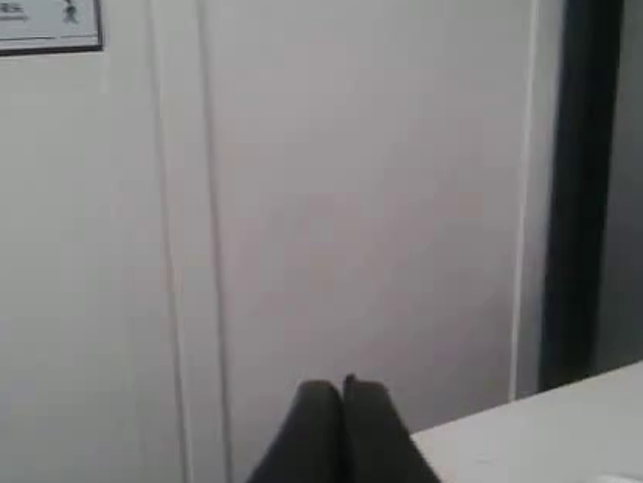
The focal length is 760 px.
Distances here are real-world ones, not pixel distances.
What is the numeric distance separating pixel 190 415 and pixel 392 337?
33.4 cm

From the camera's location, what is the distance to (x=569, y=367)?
1.28m

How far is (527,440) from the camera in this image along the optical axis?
71.0 centimetres

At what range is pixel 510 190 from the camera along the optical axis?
122.6 cm

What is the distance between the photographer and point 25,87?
0.94 meters

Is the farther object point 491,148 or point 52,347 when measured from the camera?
point 491,148

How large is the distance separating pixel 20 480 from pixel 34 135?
0.45 metres

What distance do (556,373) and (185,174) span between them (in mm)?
699

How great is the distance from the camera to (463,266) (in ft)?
4.05

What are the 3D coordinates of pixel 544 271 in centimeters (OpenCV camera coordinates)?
(38.1, 5.0, 130.5)

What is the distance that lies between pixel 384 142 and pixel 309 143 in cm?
11.8

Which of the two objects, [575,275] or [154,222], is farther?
[575,275]

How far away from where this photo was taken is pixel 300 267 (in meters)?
1.13

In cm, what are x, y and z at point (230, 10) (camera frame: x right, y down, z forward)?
(-12.0, -30.6, 101.1)

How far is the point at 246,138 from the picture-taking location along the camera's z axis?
1.06m

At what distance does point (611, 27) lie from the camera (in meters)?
1.14

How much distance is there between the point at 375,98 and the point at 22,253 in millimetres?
526

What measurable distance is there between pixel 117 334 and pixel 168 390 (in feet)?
0.38

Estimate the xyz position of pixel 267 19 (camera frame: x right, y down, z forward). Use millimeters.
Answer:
(-72, -300, 1033)

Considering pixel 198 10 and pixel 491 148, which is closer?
pixel 198 10

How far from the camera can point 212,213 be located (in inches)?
41.55
